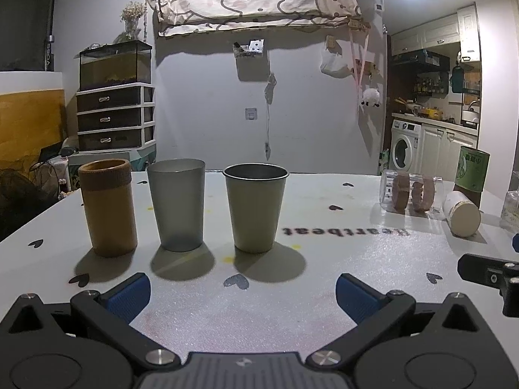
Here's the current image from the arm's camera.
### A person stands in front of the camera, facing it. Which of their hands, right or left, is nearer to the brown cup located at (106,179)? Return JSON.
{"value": "right"}

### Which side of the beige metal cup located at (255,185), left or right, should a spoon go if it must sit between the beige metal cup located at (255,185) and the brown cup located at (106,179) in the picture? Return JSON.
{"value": "left"}

